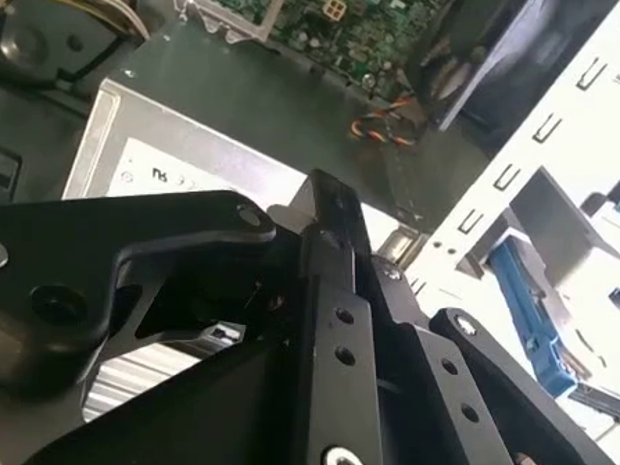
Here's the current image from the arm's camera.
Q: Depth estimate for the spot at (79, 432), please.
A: about 6.1 cm
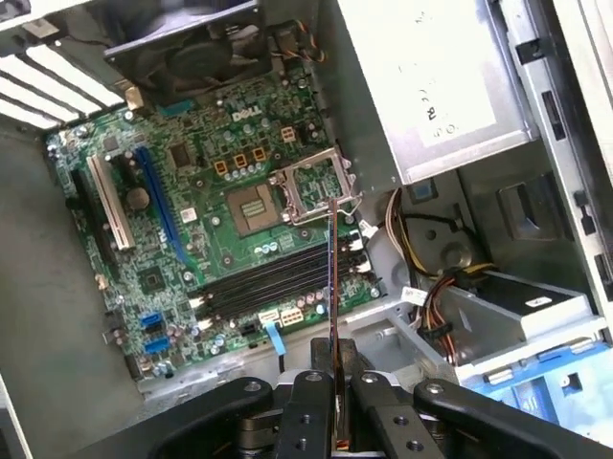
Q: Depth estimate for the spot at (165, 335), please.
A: about 34.7 cm
